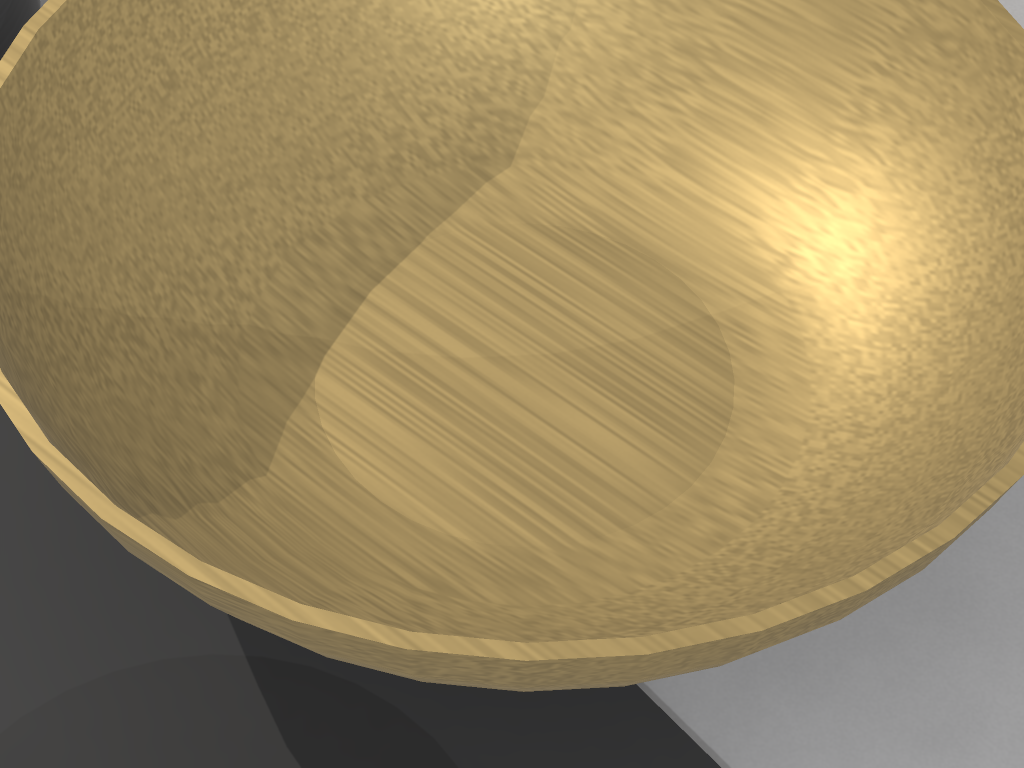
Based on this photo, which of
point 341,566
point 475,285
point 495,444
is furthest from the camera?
point 475,285

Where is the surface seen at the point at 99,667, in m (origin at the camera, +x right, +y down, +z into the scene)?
(-0.071, 0.049, 0.363)

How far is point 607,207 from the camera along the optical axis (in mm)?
429

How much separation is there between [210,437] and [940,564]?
13.5 centimetres

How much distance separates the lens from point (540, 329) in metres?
0.41

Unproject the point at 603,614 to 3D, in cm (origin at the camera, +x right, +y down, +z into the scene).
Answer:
(1.6, 4.0, 36.0)

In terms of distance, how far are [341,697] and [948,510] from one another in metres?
0.11

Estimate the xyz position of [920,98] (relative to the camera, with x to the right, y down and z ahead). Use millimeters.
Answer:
(79, -55, 405)

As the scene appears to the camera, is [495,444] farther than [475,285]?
No

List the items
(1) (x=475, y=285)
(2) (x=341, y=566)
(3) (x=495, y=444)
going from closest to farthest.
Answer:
(2) (x=341, y=566) < (3) (x=495, y=444) < (1) (x=475, y=285)

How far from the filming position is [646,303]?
0.41 m

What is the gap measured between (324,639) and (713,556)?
0.303 ft

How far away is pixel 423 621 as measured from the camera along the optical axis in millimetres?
355

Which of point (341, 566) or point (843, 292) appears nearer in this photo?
point (341, 566)

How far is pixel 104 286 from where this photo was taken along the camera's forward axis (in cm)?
38.6

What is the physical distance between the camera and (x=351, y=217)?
425 millimetres

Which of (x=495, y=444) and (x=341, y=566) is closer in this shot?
(x=341, y=566)

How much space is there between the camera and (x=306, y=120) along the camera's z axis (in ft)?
1.40

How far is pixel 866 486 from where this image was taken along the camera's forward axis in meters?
0.37

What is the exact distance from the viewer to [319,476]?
15.13 inches

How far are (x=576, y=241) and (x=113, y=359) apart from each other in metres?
0.10

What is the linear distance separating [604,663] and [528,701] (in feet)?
0.21

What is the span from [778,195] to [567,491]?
81 millimetres
